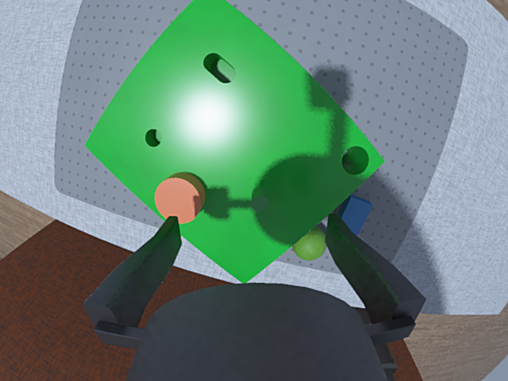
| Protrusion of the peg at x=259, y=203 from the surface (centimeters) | 2 centimetres |
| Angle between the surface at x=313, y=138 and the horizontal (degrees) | 0° |
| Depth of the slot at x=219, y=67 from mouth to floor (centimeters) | 3 centimetres |
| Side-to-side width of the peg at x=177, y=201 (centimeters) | 4 centimetres |
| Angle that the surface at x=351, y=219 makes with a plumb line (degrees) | 90° |
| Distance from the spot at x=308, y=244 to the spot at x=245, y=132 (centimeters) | 13 centimetres |
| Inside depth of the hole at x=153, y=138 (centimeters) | 2 centimetres |
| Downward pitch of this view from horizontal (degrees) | 71° |
